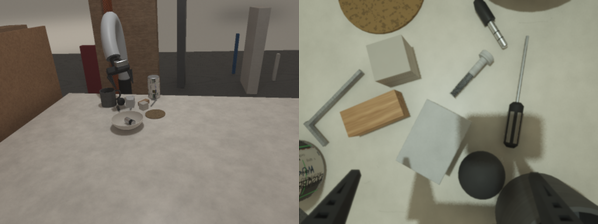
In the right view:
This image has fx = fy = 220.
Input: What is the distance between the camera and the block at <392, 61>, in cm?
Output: Close to 19.6 cm.
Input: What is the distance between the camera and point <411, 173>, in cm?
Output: Close to 22.5 cm.
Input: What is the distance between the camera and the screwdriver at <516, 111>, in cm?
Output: Close to 20.3 cm.
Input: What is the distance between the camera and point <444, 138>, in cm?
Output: Close to 17.8 cm.
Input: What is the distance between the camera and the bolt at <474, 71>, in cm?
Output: Close to 21.1 cm.
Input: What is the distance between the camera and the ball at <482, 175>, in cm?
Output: Close to 17.6 cm.
